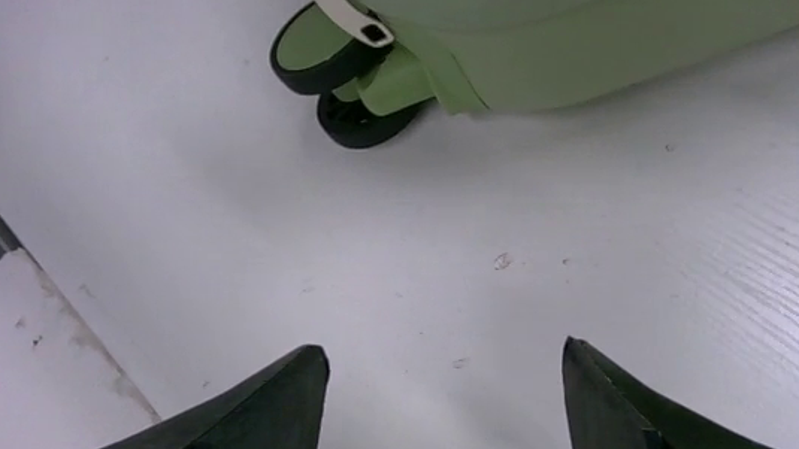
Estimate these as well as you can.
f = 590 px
The gap from the gripper tips to the wheel at (347, 121) is around 16.5 centimeters.
